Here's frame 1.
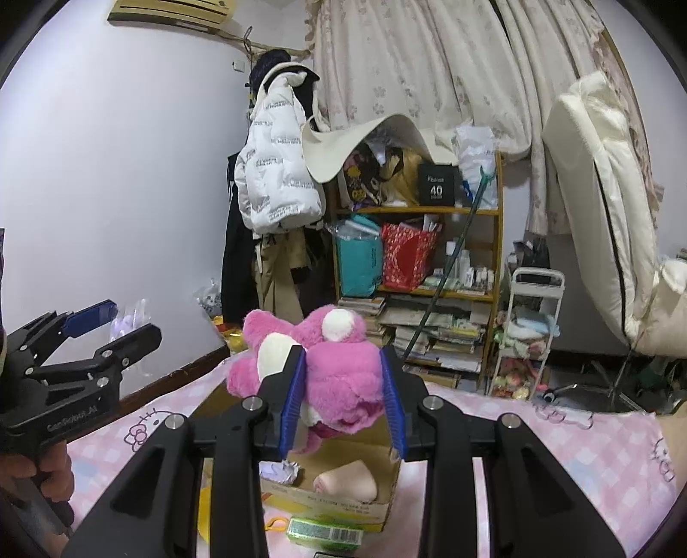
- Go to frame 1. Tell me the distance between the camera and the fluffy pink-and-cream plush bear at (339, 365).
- 12 cm
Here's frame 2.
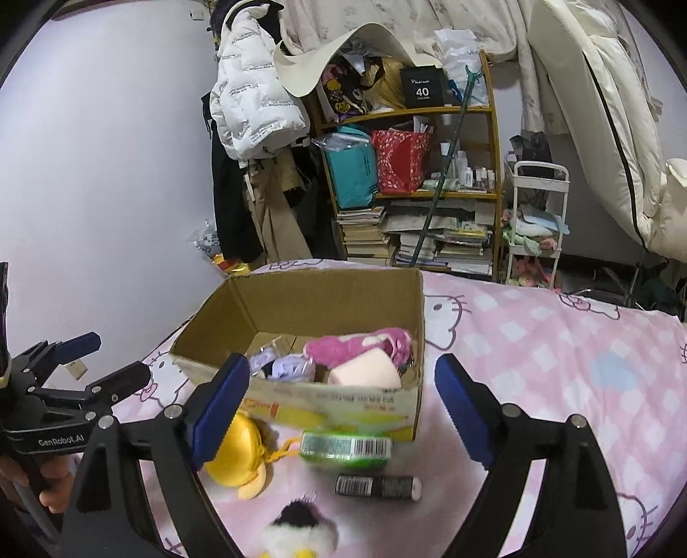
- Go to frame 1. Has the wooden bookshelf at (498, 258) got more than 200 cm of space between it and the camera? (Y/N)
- N
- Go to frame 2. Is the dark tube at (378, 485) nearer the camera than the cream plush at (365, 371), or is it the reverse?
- The dark tube
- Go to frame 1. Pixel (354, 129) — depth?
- 92 cm
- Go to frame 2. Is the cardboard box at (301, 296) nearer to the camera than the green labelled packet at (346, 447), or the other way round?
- The green labelled packet
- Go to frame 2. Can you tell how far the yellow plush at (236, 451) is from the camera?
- 21 cm
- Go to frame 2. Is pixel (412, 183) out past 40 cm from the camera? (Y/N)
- Y
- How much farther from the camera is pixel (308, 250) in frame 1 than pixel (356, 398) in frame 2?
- 107 cm
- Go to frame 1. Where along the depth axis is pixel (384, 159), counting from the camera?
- 93 cm
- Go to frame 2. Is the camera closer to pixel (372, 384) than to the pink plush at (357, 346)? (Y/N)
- Y
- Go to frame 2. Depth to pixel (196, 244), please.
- 108 cm
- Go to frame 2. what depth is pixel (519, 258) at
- 94 cm
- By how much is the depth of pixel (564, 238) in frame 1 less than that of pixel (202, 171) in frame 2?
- 25 cm
